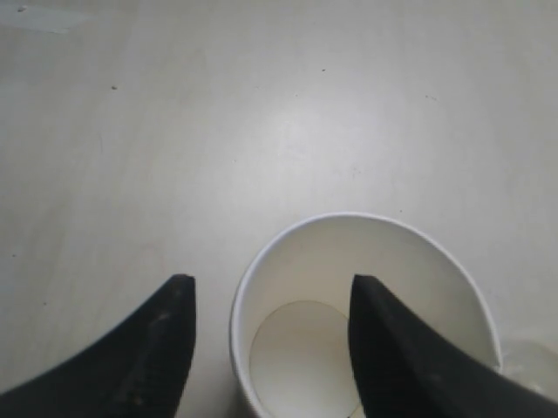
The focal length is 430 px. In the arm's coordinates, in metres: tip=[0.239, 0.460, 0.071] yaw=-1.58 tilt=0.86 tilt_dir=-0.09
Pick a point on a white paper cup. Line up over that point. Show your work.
White paper cup: at (301, 348)
Spot straight below the gripper: (253, 348)
Error right in the picture ≈ 0.021 m
Error up in the picture ≈ 0.001 m
Picture right, in the arm's axes = (cos(yaw), sin(yaw)) = (cos(-1.58), sin(-1.58)) = (-0.009, -1.000)
Picture up, in the arm's axes = (-sin(yaw), cos(yaw)) = (1.000, -0.009)
Move = error right × picture right + error up × picture up = 0.021 × (-0.009, -1.000) + 0.001 × (1.000, -0.009) = (0.001, -0.021) m
Goal = tip + move = (0.239, 0.460) + (0.001, -0.021) = (0.240, 0.439) m
Distance to move = √(0.001² + (-0.021)²) = 0.021 m
Lined up to begin with (within 0.02 m)? 0.021 ≥ 0.02, so no
